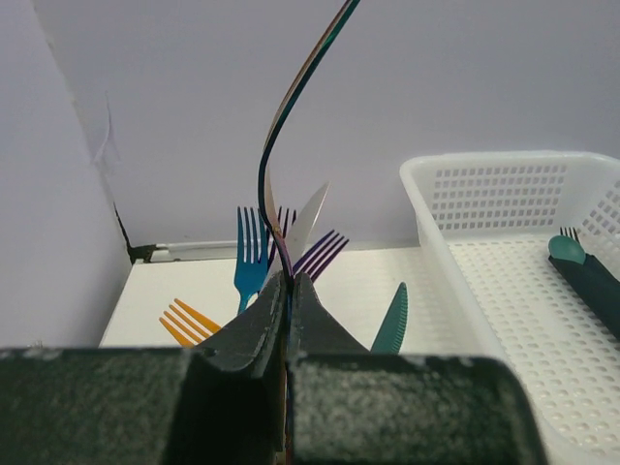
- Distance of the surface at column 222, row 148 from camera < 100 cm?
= Yes
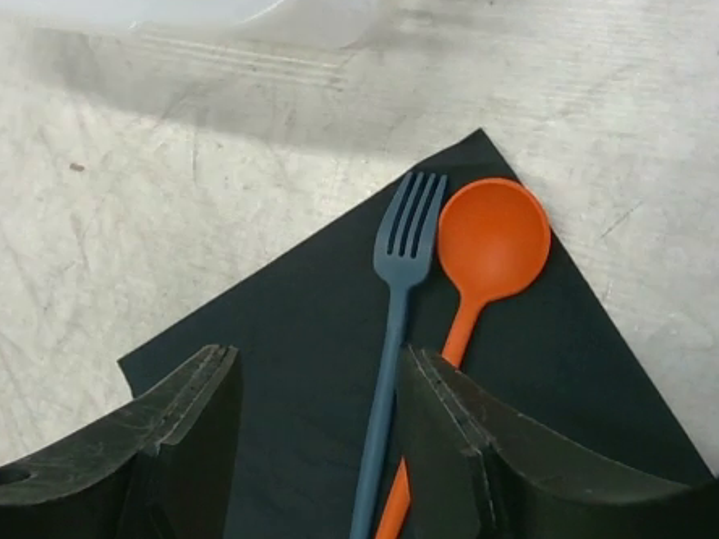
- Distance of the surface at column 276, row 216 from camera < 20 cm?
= No
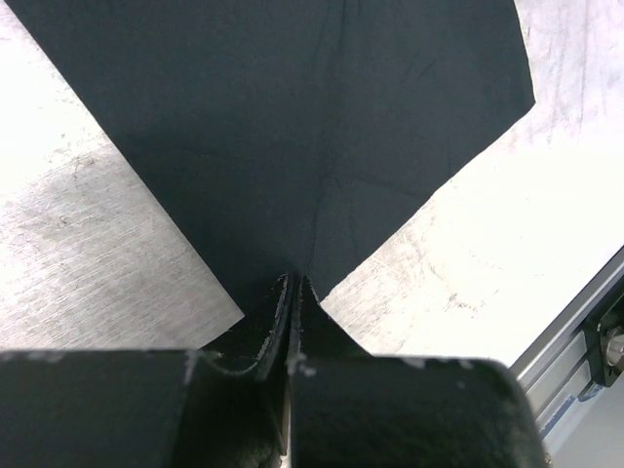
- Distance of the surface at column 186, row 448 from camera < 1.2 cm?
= No
